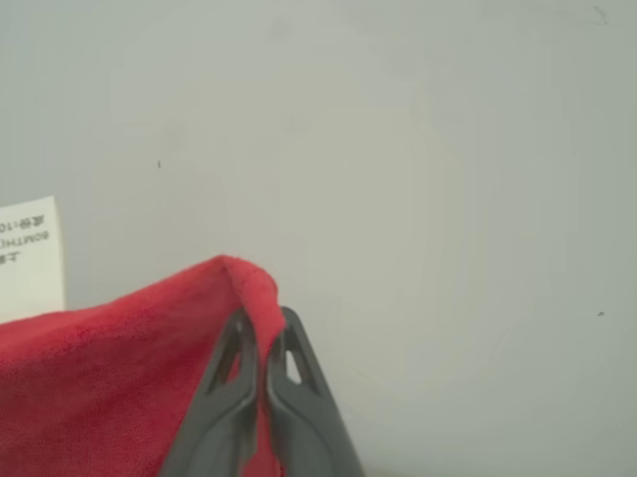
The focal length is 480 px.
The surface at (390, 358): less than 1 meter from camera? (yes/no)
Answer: Yes.
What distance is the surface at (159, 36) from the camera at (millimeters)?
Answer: 560 millimeters.
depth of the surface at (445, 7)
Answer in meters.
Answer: 0.528 meters.
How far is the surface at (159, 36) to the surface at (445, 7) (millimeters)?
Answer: 319 millimeters.
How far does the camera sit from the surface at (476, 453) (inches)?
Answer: 24.8 inches.
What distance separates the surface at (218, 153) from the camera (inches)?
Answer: 22.8 inches.
